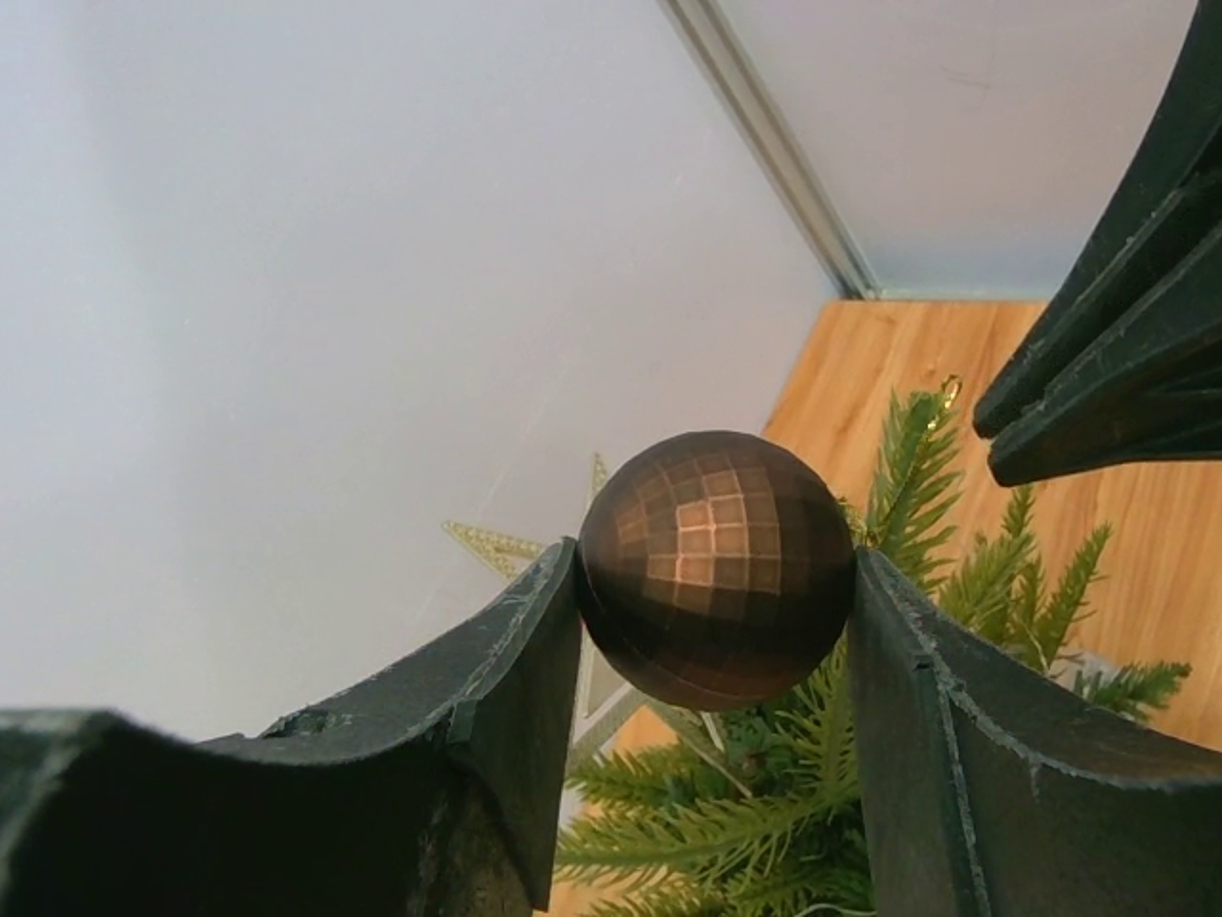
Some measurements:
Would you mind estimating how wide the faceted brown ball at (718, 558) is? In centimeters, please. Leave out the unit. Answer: 4.3
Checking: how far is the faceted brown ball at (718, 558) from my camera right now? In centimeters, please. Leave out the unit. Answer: 12.5
